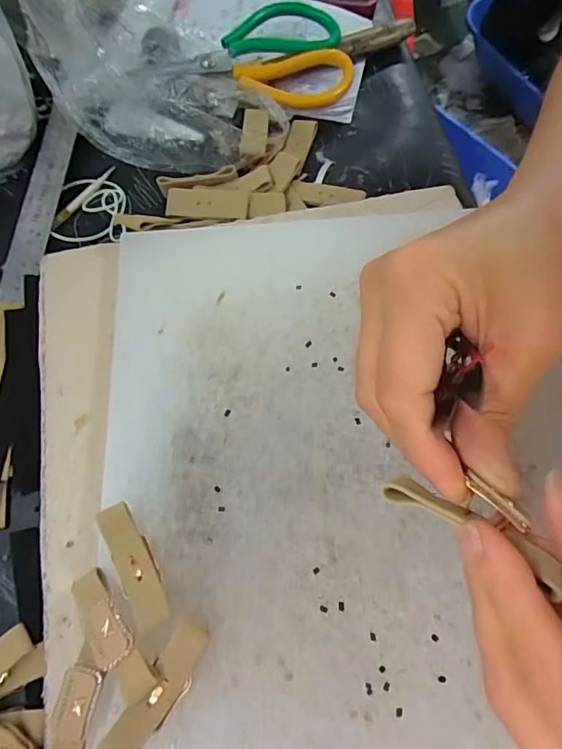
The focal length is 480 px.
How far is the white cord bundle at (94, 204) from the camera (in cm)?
37.8
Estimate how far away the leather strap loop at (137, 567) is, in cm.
22.8
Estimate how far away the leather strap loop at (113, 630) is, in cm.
21.3
